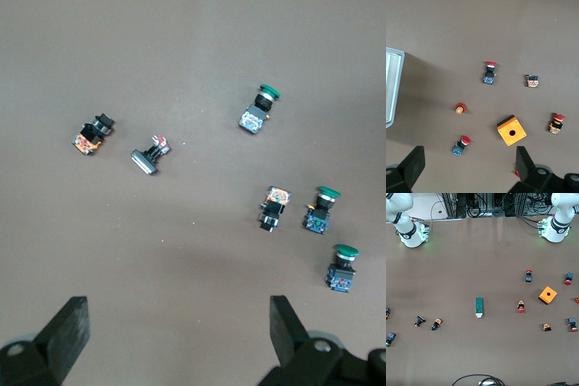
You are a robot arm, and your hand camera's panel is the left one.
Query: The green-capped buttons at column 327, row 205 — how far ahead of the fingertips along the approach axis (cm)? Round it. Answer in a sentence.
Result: Along where the gripper points, the separation between its tips and the green-capped buttons at column 327, row 205 is 37 centimetres.
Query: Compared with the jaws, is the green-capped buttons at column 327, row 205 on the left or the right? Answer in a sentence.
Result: The green-capped buttons at column 327, row 205 lies to the gripper's right.
